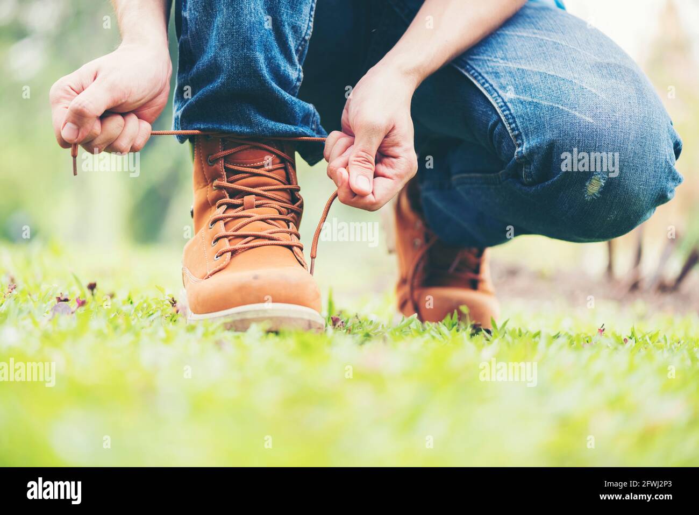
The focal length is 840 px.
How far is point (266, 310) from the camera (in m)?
0.638
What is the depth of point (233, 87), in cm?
67.6
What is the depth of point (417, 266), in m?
0.924
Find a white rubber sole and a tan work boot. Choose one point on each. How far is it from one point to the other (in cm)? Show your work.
White rubber sole: at (265, 317), depth ≈ 64.0 cm
Tan work boot: at (247, 238), depth ≈ 68.6 cm
Offset in the image plane ≈ 6.4 cm
Depth offset = 68.6 − 64.0 = 4.6 cm
Distance = √(offset in the image plane² + depth offset²) = √(6.4² + 4.6²) = 7.9 cm
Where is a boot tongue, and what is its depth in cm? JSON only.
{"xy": [257, 182], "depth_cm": 71.1}
